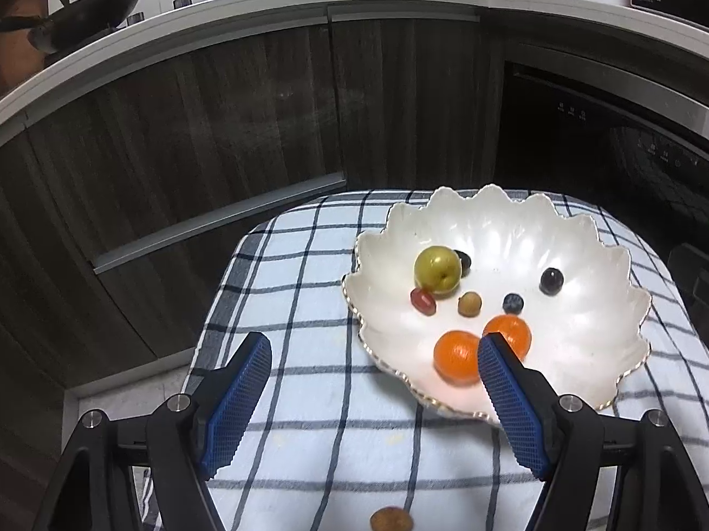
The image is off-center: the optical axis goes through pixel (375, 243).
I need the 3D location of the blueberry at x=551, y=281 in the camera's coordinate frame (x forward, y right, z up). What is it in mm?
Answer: (317, 187, -33)
